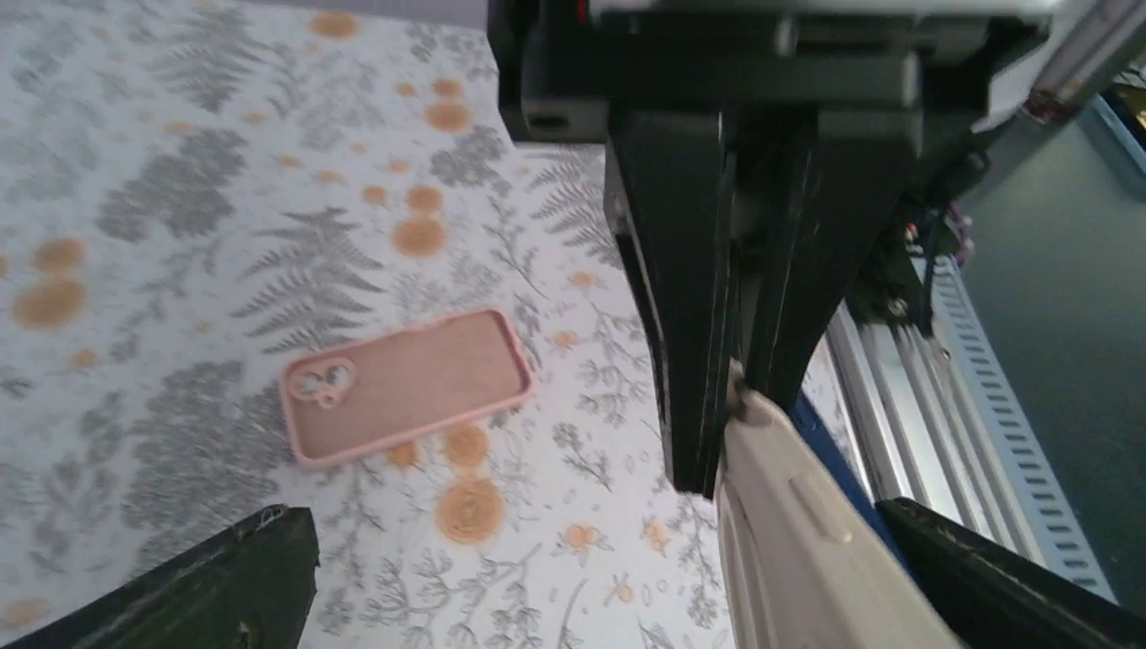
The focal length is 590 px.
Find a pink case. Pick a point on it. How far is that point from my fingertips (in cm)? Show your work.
Where the fingertips would meet: at (586, 534), depth ≈ 9.5 cm
Pink case: at (406, 386), depth ≈ 38.4 cm
Forward = object depth - fingertip depth = 38.4 - 9.5 = 28.9 cm
Right of the fingertips ≈ -11.3 cm
Down from the fingertips ≈ 0.7 cm
Total distance = sqrt(forward^2 + right^2 + down^2) = sqrt(28.9^2 + (-11.3)^2 + 0.7^2) = 31.0 cm
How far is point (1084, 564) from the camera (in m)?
0.39
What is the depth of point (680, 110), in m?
0.10
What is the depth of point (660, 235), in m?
0.11
